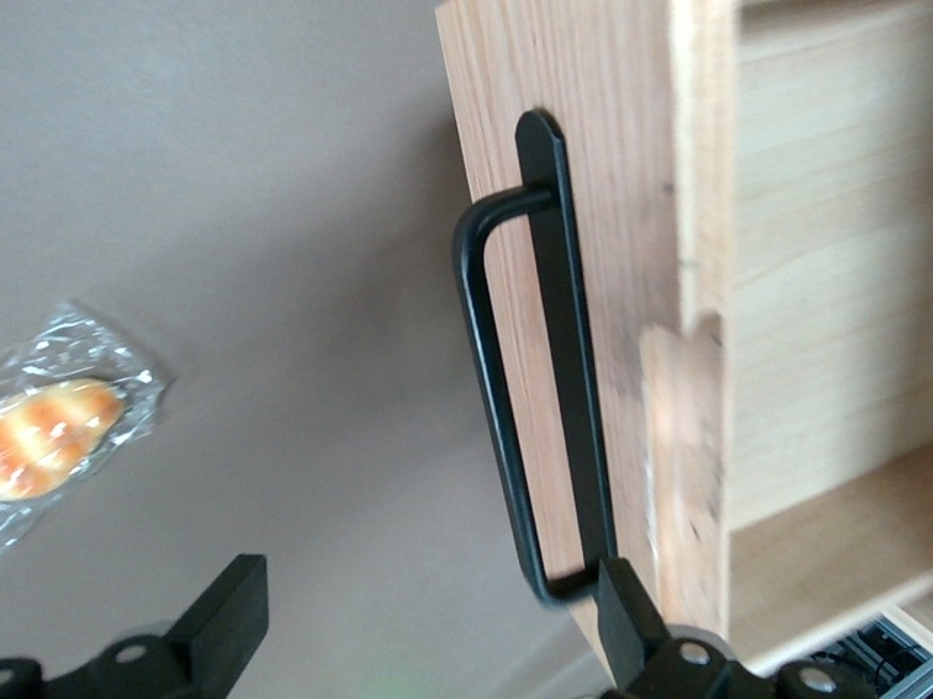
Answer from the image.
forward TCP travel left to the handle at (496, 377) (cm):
4.5
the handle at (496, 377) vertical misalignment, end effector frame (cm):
up by 3.8
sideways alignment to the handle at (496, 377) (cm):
right by 2.2
